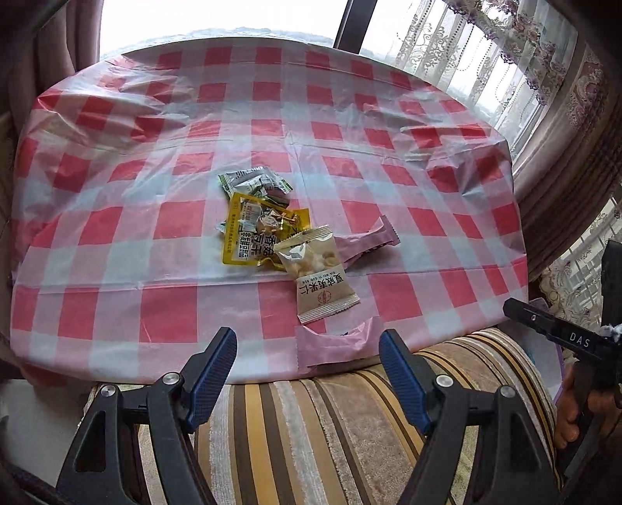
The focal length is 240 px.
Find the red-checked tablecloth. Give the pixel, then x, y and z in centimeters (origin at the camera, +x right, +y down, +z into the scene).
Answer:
(350, 128), at (8.5, -27.6, 41.2)

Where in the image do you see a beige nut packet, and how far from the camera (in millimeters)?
(316, 274), 215 millimeters

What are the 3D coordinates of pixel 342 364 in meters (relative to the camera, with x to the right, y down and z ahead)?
(0.029, 0.079, 0.183)

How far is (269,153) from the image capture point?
1.082 feet

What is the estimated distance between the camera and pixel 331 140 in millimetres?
388

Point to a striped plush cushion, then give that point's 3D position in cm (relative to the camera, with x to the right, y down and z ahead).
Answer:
[330,427], at (1.4, 9.5, 11.9)

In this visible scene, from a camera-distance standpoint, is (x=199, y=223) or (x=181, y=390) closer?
(x=181, y=390)

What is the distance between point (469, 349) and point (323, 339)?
0.145 metres

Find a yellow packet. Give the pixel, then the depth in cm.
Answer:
[256,233], 22.3 cm

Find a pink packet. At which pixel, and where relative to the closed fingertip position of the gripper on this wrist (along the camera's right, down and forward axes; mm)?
(369,243), offset (66, -61, 113)

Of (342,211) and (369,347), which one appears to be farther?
(342,211)

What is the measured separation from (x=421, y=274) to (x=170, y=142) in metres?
0.424

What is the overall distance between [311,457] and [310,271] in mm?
152

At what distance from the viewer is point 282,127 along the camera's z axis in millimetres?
377

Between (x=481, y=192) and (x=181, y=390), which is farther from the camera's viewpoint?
(x=481, y=192)

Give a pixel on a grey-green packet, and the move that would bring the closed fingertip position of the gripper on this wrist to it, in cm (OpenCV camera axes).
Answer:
(252,183), offset (-6.3, -13.3, 12.9)

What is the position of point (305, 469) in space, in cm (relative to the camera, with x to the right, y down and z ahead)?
(-0.1, 10.8, 9.5)

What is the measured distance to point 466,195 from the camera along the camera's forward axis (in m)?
0.386

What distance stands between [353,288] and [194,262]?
15.8cm

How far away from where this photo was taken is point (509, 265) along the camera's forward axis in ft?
1.087

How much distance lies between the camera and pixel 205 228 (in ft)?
0.775

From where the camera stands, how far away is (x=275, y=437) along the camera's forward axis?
11.1 cm

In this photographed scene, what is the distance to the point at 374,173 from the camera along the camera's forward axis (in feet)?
1.180
